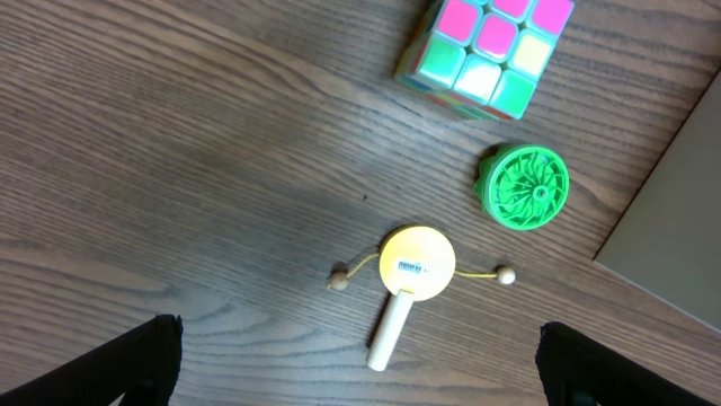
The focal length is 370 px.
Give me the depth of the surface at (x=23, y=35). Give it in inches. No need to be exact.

8 in.

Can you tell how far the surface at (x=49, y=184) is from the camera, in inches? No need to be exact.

8 in.

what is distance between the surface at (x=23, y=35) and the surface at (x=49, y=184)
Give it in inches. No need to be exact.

3 in.

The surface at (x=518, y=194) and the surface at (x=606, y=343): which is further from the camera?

The surface at (x=606, y=343).

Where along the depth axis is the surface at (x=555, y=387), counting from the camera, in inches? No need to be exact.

3 in.

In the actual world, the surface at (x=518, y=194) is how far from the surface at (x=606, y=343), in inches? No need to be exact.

6 in.

